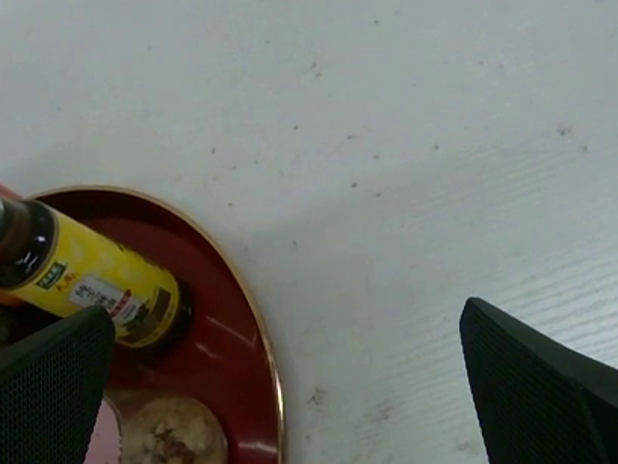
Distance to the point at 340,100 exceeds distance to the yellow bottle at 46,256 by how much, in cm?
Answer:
11.1 cm
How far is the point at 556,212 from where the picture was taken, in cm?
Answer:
26.9 cm
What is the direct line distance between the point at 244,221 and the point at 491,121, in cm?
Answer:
14.0 cm
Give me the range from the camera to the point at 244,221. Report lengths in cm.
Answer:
32.8 cm
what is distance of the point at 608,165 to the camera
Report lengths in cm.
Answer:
27.0 cm
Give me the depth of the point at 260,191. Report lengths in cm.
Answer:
33.2 cm
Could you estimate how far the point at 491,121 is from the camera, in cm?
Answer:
29.9 cm
